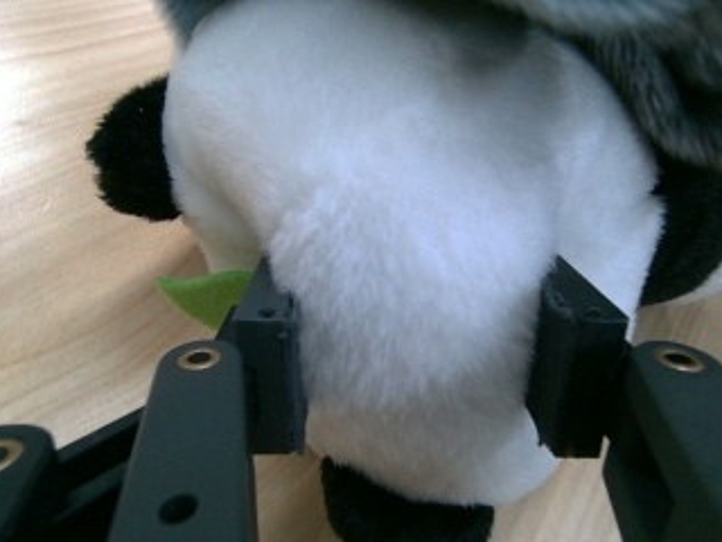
Looking at this photo, what's the depth of pixel [68, 238]?
Answer: 15.8 centimeters
What's the depth to pixel [395, 452]?
Answer: 8.7 centimeters
What's the depth to pixel [632, 134]?
Answer: 11.0 centimeters
Find the depth of pixel [538, 186].
Answer: 8.5 centimeters
